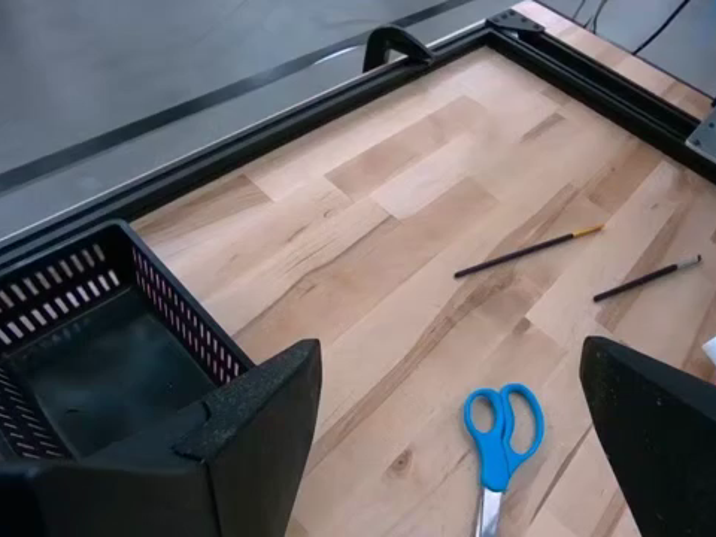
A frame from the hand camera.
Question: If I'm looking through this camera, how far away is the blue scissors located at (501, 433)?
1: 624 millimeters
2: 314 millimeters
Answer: 2

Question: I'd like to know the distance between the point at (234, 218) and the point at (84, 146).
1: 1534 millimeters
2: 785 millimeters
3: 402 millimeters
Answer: 1

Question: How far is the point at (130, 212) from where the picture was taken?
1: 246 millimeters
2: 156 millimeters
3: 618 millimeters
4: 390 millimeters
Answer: 4

